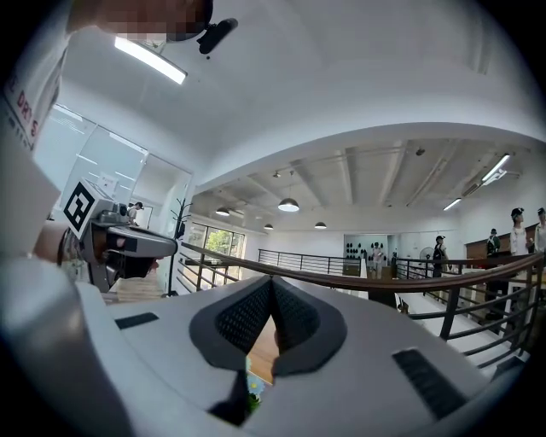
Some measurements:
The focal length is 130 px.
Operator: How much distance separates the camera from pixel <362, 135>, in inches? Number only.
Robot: 35.4
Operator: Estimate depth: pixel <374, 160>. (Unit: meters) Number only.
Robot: 2.975
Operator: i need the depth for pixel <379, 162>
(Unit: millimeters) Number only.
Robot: 2978
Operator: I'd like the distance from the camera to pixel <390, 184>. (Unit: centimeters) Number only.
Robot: 344.8
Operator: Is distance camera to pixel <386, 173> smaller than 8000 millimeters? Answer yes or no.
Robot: yes
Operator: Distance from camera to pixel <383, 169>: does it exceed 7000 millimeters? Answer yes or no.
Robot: no
